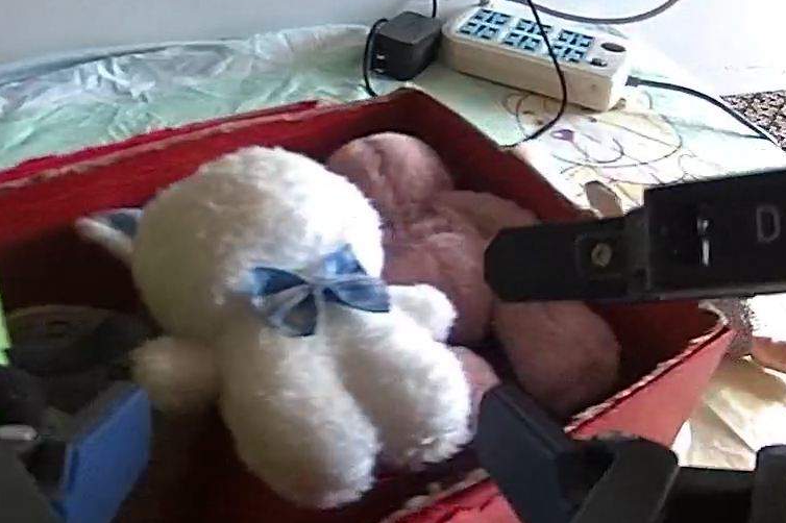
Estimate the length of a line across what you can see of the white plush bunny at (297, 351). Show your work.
Real span ≈ 10.8 cm
Opposite edges: (212, 161), (362, 494)
Apparent span = √((362 − 212)² + (494 − 161)²) = 365 px
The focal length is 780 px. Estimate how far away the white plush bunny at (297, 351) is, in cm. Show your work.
Distance = focal length × real span ÷ apparent span = 780 × 10.8 ÷ 365 = 23.1 cm
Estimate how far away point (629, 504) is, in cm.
8.2
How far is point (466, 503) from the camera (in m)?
0.18
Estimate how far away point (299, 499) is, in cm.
20.2
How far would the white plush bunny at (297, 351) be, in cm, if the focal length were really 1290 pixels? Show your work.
Distance = focal length × real span ÷ apparent span = 1290 × 10.8 ÷ 365 = 38.2 cm
